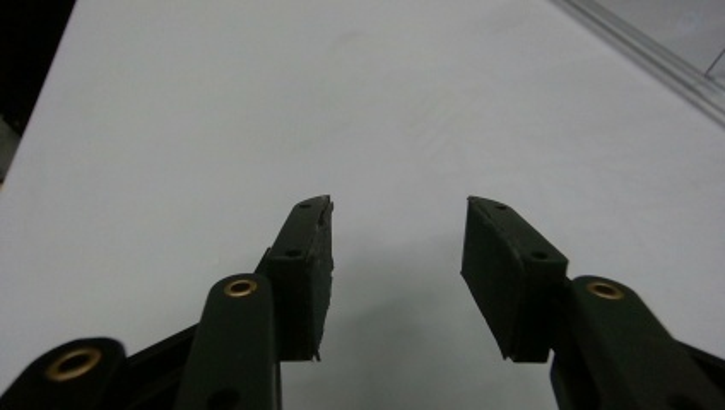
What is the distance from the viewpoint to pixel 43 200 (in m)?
0.182

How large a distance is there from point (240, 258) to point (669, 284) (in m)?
0.163

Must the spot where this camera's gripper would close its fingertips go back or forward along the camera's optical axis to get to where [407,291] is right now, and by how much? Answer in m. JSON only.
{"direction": "forward", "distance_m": 0.027}

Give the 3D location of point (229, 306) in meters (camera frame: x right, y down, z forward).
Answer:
(-0.022, 0.017, 0.062)

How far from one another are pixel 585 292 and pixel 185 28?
317 mm

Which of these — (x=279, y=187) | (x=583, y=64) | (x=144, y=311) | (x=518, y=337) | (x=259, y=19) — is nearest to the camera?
(x=518, y=337)

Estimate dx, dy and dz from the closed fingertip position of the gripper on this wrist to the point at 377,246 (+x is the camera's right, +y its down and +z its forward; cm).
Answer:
(-0.4, 1.0, 3.9)

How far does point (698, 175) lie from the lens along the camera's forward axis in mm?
161

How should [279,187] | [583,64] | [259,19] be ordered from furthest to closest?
1. [259,19]
2. [583,64]
3. [279,187]

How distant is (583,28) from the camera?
23.9 cm

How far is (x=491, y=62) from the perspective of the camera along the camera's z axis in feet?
0.733

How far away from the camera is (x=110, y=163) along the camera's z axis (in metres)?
0.195

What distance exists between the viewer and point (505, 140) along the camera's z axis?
18.2 centimetres

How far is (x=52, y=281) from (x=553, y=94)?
0.256m

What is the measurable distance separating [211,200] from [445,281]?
0.367ft

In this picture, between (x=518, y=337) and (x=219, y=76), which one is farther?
(x=219, y=76)

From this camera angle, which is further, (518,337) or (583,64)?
(583,64)

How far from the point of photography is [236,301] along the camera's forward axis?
0.063 meters

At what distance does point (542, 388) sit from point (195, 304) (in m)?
0.126

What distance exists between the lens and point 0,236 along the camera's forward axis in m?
0.170

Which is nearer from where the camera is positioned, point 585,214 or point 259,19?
point 585,214

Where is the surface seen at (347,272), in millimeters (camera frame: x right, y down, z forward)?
(-6, 27, 147)

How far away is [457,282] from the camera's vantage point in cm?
14.1

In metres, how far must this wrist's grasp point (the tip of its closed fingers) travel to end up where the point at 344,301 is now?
0.042

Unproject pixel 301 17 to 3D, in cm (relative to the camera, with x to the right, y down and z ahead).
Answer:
(-4.6, -14.1, 27.7)

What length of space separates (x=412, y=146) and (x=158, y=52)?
0.667ft

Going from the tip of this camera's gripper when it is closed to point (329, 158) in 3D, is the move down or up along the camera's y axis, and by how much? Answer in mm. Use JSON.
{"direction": "up", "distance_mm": 31}
